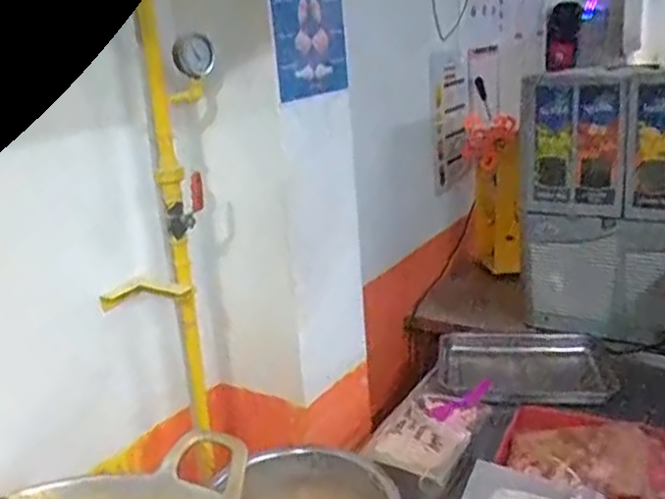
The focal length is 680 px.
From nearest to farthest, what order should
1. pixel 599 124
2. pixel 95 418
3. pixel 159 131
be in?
pixel 159 131
pixel 95 418
pixel 599 124

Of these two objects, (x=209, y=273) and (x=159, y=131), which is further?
(x=209, y=273)

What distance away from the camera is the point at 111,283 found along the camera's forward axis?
108.3cm

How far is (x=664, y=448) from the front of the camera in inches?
49.37

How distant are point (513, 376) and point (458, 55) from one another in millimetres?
848

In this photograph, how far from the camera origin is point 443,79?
1.85 meters

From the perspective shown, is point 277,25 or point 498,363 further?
point 498,363

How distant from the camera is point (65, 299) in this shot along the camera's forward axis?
1.06m

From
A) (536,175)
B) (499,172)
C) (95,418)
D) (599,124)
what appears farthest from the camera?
(499,172)

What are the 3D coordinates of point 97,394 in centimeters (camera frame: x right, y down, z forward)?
(-38.7, 23.9, 112.9)

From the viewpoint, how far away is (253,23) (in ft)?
3.36

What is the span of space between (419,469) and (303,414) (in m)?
0.24

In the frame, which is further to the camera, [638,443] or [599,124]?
[599,124]

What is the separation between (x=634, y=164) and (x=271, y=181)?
862mm

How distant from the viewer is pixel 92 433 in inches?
44.75

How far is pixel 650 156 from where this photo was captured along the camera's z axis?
4.884ft

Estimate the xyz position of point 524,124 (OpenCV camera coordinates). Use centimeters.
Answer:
(47.1, -30.8, 168.2)

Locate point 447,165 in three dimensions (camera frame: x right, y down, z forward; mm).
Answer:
(351, -256, 2086)

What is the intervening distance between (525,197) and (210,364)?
91.4cm

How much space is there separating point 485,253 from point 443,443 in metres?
1.24

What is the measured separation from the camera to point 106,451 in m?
1.15

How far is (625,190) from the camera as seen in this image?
152.3 cm

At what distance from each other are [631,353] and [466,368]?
39.4 centimetres
